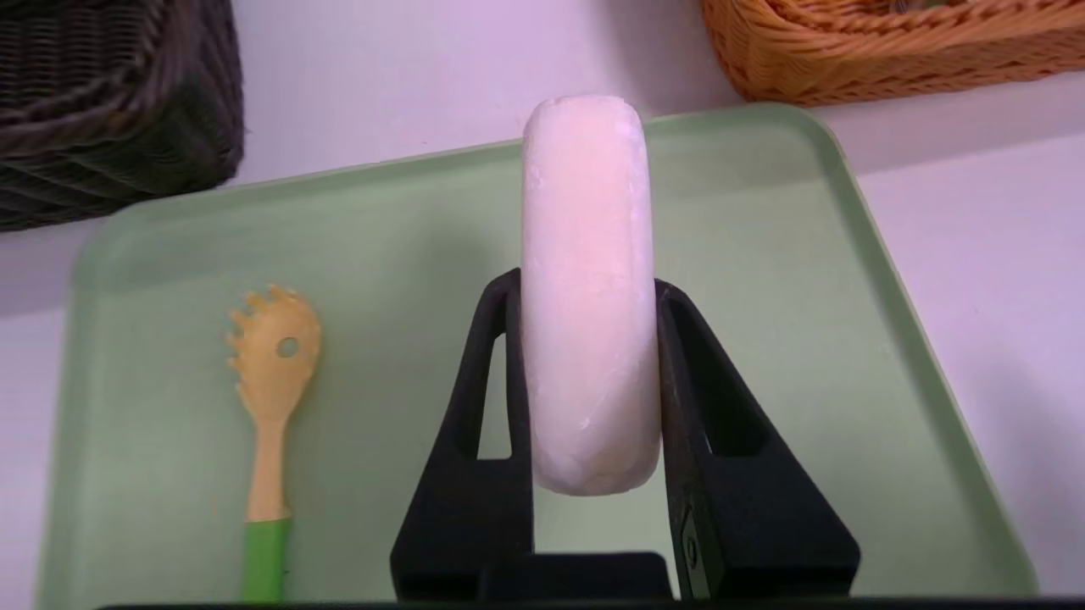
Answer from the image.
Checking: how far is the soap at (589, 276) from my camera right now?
10.3 cm

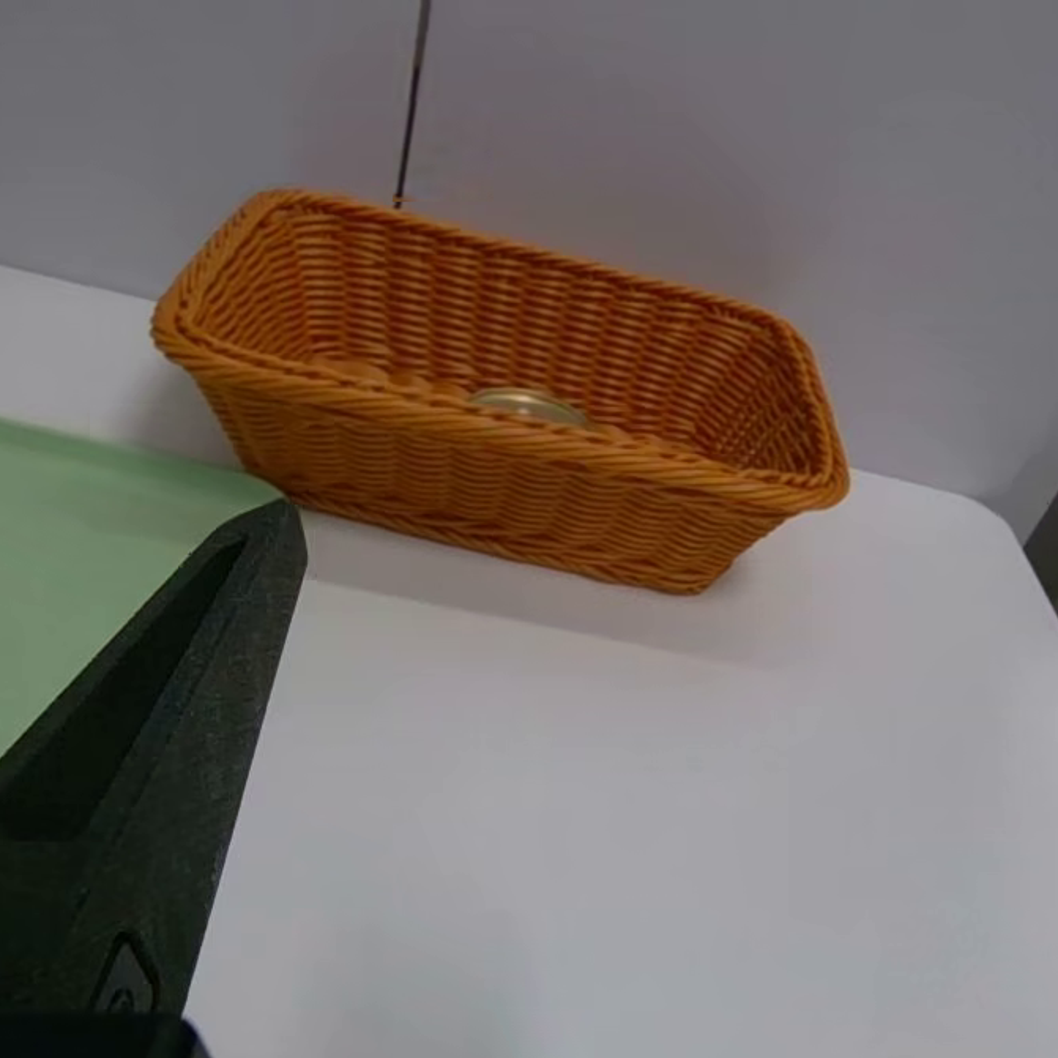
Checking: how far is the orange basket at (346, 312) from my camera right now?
54.9 cm

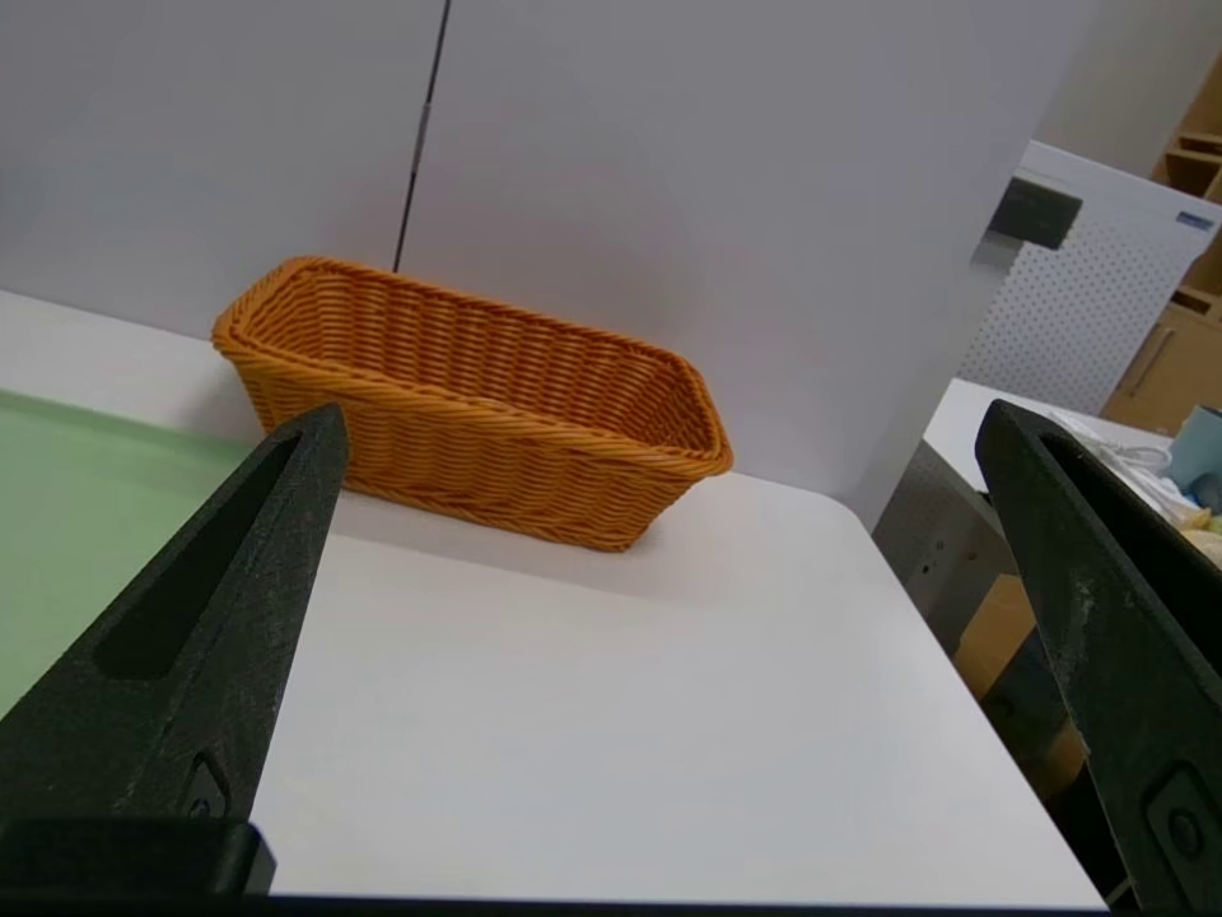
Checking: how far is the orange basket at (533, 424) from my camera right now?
43.4 cm

